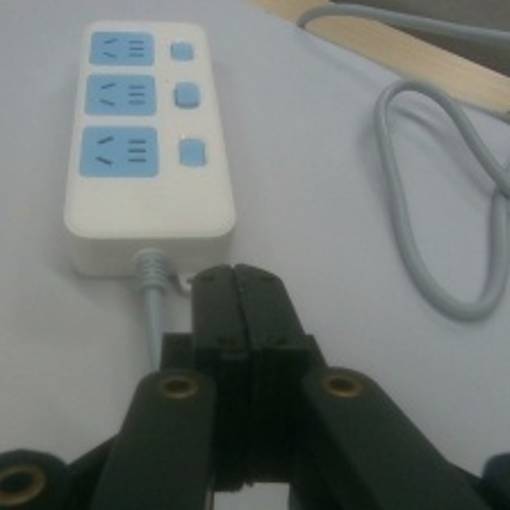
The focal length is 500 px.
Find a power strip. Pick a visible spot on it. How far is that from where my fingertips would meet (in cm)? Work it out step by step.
Where the fingertips would meet: pixel (227, 301), depth ≈ 11.2 cm
Power strip: pixel (146, 142), depth ≈ 22.8 cm
Ahead = object depth - fingertip depth = 22.8 - 11.2 = 11.6 cm
Right of the fingertips ≈ -2.8 cm
Down from the fingertips ≈ -6.7 cm
Distance = √(ahead² + right² + down²) = √(11.6² + (-2.8)² + (-6.7)²) = 13.7 cm
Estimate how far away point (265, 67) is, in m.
0.32
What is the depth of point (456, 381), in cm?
20.1
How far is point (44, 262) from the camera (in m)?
0.22
